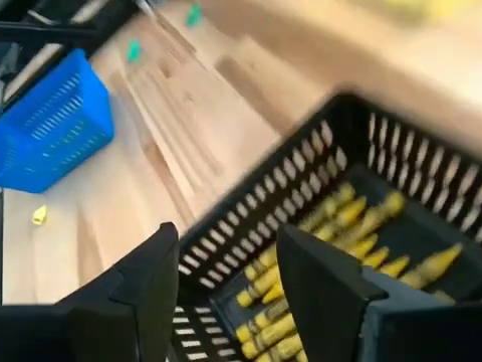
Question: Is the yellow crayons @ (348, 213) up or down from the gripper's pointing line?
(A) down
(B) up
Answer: A

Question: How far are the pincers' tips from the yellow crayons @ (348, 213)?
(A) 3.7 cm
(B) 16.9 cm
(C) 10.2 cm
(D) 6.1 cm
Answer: C

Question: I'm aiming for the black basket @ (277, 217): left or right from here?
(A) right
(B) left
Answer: A

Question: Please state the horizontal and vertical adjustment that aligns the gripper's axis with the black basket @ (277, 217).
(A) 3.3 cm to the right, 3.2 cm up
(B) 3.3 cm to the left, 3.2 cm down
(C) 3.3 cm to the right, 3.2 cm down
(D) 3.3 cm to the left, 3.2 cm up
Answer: C

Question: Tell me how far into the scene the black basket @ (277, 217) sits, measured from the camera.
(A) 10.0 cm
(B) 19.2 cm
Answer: B

